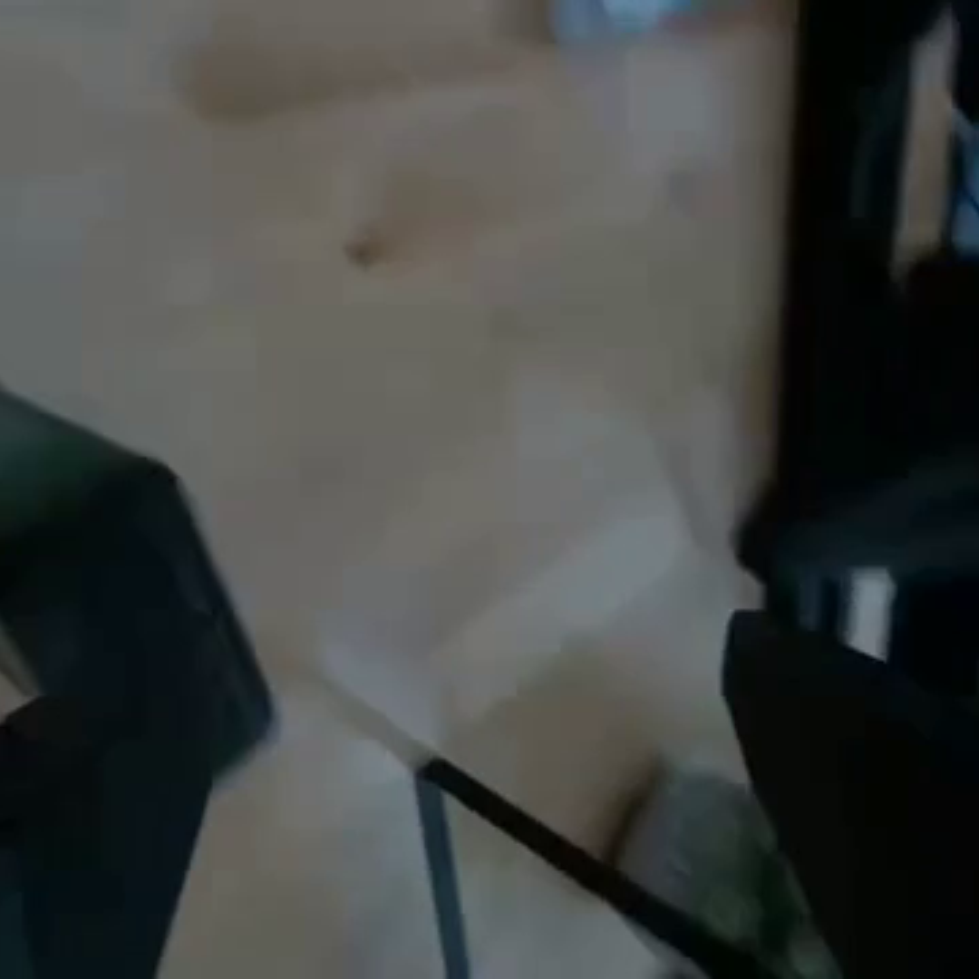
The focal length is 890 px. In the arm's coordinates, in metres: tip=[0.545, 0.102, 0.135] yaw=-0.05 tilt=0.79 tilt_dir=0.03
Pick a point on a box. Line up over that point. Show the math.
Box: at (36, 531)
Going straight down, the gripper lands at: (33, 450)
Offset right in the picture ≈ -0.032 m
Offset up in the picture ≈ 0.009 m (as if seen from straight overhead; perspective puts the point's pixel below the landing spot)
Picture right, in the arm's axes = (cos(yaw), sin(yaw)) = (cos(-0.05), sin(-0.05)) = (0.999, -0.050)
Picture up, in the arm's axes = (-sin(yaw), cos(yaw)) = (0.050, 0.999)
Move = offset right × picture right + offset up × picture up = -0.032 × (0.999, -0.050) + 0.009 × (0.050, 0.999) = (-0.032, 0.011) m
New position = tip + move = (0.545, 0.102) + (-0.032, 0.011) = (0.513, 0.113) m
Length of the move = √((-0.032)² + 0.011²) = 0.034 m
Lined up to begin with (within 0.02 m)? 0.034 ≥ 0.02, so no
